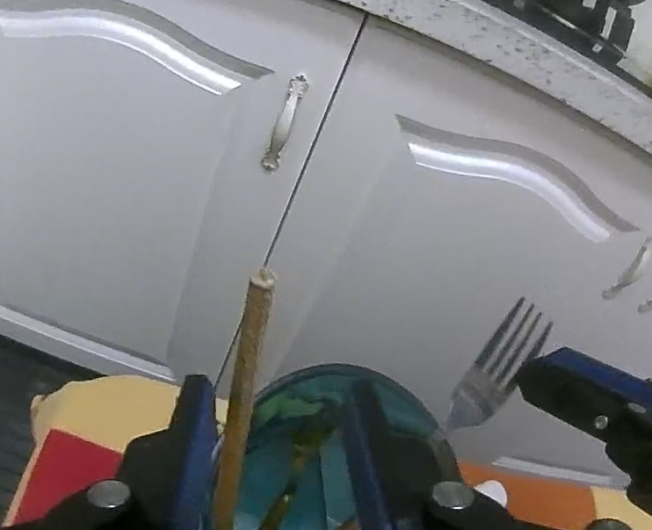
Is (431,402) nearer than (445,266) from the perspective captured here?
No

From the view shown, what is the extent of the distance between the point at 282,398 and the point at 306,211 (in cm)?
38.8

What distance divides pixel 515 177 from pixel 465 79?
0.407ft

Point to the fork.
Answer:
[498,369]

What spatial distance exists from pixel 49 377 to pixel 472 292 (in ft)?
2.228

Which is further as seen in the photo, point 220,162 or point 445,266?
point 445,266

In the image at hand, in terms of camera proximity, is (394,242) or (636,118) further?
(394,242)

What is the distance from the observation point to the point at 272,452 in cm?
23.0

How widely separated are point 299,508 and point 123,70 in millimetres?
443

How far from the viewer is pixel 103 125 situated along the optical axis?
1.743 ft

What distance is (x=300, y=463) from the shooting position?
0.780ft

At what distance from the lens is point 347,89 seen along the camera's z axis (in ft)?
1.630

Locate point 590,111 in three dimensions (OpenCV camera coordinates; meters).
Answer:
(0.254, -0.145, 0.459)

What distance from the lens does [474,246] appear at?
0.602m

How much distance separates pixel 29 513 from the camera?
0.836 ft

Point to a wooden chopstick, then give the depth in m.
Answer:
(244, 395), 0.126 m

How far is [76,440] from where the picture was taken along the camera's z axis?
300 millimetres

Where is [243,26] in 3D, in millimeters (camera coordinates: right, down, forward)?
(-72, -218, 458)

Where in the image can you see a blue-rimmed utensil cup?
(319, 529)

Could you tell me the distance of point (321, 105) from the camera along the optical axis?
50.8 centimetres
